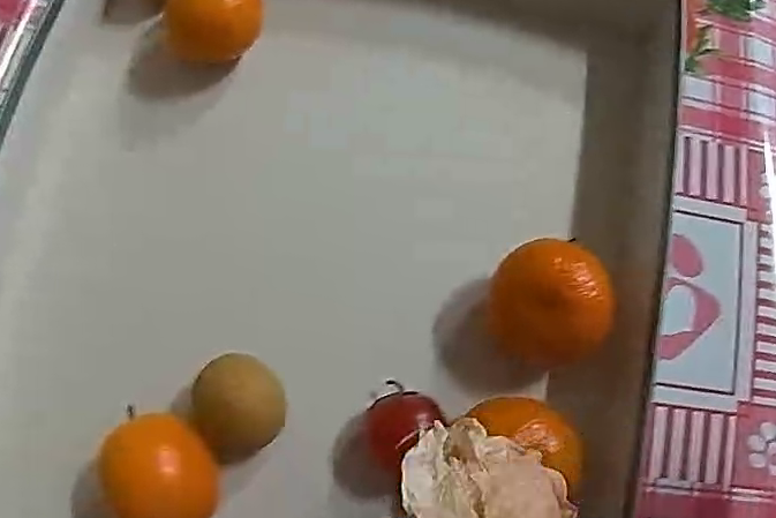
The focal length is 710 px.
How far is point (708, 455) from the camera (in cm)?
22.5
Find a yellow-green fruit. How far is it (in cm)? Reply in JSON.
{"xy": [240, 407], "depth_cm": 18.1}
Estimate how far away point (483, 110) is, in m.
0.23
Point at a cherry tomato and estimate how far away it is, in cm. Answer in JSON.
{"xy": [400, 418], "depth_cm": 19.1}
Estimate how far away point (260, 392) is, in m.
0.18
